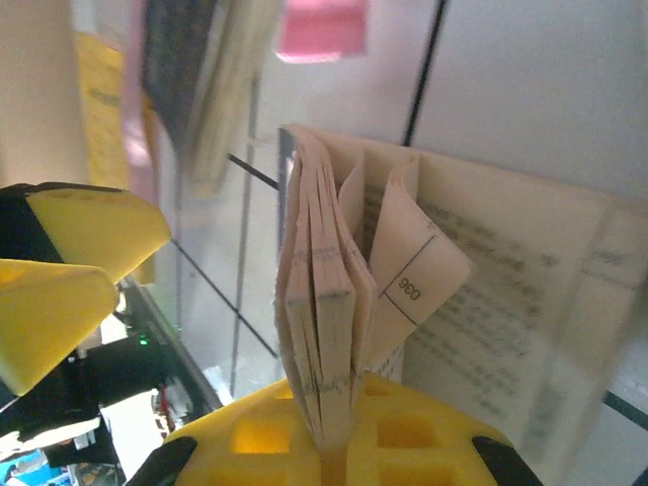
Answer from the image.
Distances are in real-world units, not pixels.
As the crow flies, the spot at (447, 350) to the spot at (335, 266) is 90 mm.
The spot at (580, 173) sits 98 mm from the camera.
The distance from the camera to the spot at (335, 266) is 65 mm.
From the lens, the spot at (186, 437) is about 63 mm away.
